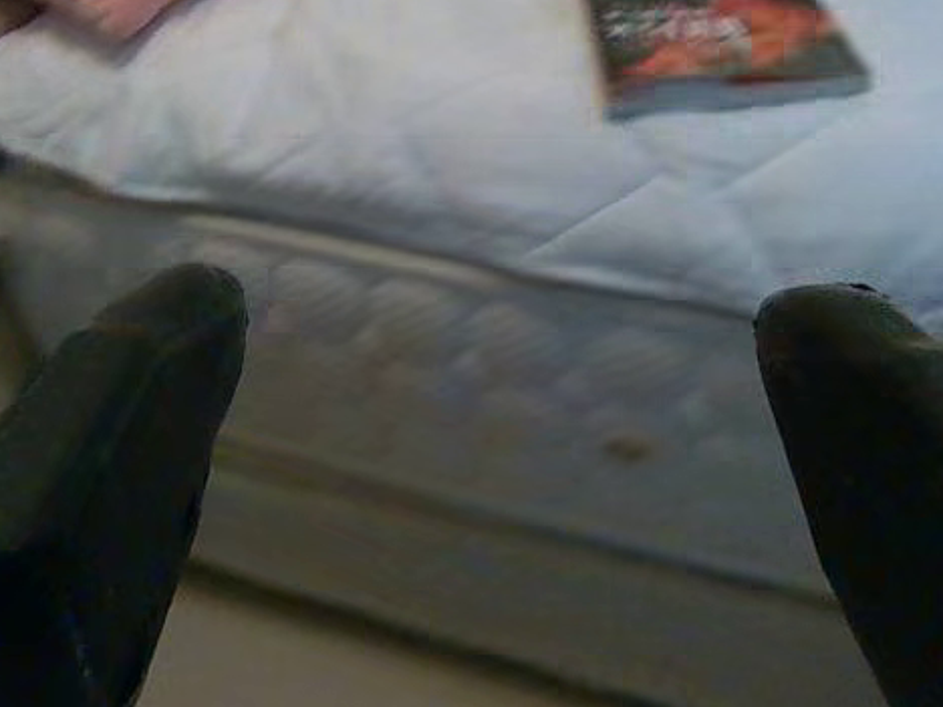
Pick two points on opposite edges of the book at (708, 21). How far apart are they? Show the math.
True size ≈ 14.6 cm
Endpoints: (591, 33), (828, 10)
Size in the image = sqrt((828 - 591)^2 + (33 - 10)^2) = 238 px
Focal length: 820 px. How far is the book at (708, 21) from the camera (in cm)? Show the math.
Distance from the camera = focal length * true size / size in the image = 820 * 14.6 / 238 = 50.3 cm
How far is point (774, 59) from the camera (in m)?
0.464
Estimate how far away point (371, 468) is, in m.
0.635
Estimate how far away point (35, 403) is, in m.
0.068
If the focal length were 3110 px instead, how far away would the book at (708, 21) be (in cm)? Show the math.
Distance from the camera = focal length * true size / size in the image = 3110 * 14.6 / 238 = 190.8 cm
